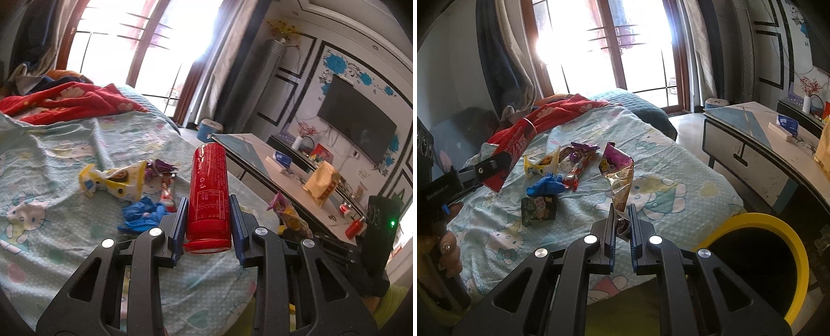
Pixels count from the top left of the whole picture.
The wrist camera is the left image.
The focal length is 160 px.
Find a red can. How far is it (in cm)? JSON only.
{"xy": [208, 191], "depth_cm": 11.1}
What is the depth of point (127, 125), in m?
0.418
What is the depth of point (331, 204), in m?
0.950
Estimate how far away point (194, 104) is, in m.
2.051
